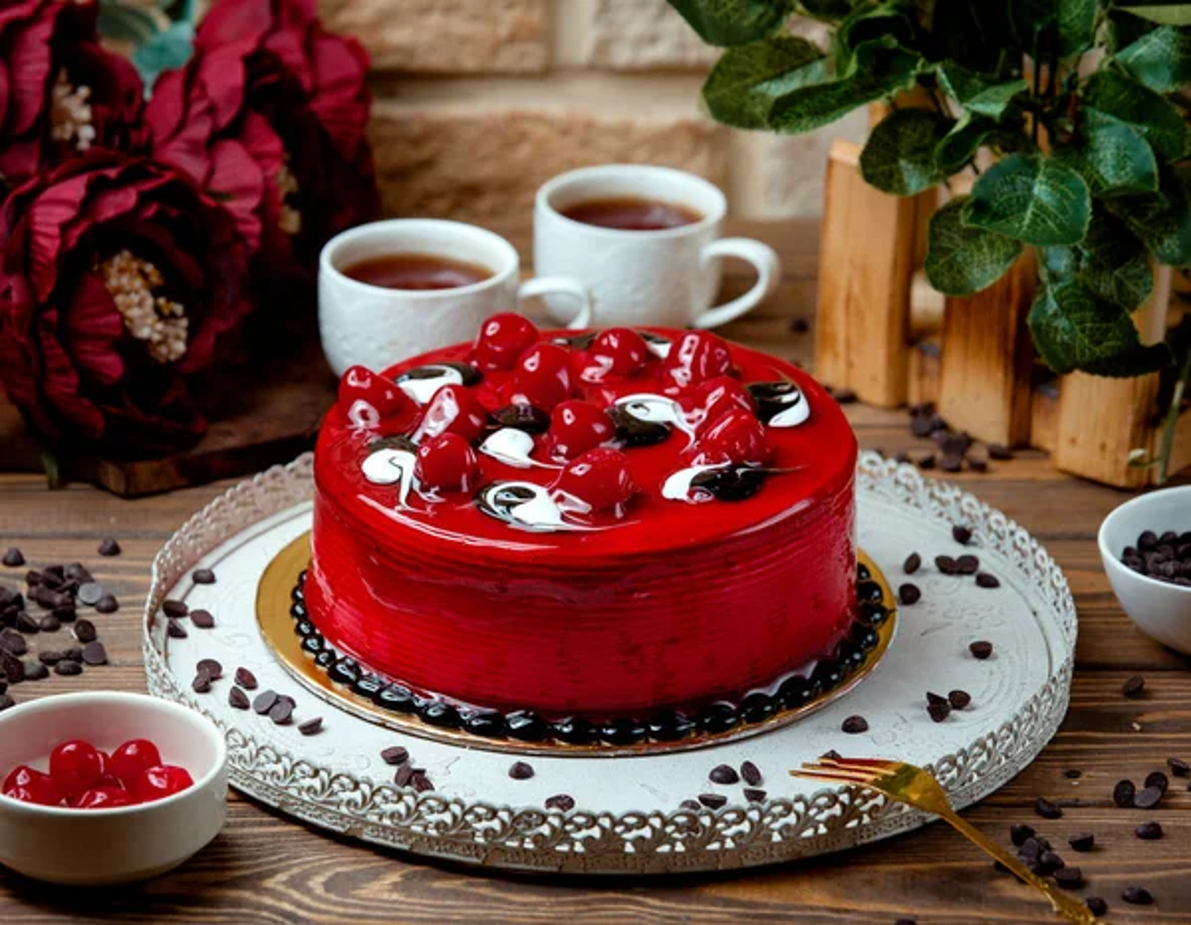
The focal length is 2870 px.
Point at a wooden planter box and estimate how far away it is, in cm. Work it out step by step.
Location: (967, 340)
Opposite edges: (824, 249), (1174, 471)
Size in the image = √((1174 − 824)² + (471 − 249)²) = 414 px
Actual size ≈ 18.3 cm
Distance from the camera = focal length × actual size ÷ size in the image = 2870 × 18.3 ÷ 414 = 126.9 cm
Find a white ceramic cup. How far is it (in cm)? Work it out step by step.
Location: (421, 310)
Opposite edges: (318, 304), (576, 280)
Size in the image = √((576 − 318)² + (304 − 280)²) = 259 px
Actual size ≈ 11.3 cm
Distance from the camera = focal length × actual size ÷ size in the image = 2870 × 11.3 ÷ 259 = 125.2 cm
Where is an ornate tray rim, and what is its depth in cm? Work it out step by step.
Location: (636, 826)
Opposite edges: (151, 691), (1057, 723)
Size in the image = √((1057 − 151)² + (723 − 691)²) = 907 px
Actual size ≈ 30.4 cm
Distance from the camera = focal length × actual size ÷ size in the image = 2870 × 30.4 ÷ 907 = 96.2 cm
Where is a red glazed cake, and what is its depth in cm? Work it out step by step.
Location: (586, 534)
Opposite edges: (312, 534), (852, 538)
Size in the image = √((852 − 312)² + (538 − 534)²) = 540 px
Actual size ≈ 19.4 cm
Distance from the camera = focal length × actual size ÷ size in the image = 2870 × 19.4 ÷ 540 = 103.1 cm
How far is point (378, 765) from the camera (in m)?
0.994
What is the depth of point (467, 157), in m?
1.543
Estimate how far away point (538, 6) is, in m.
1.491
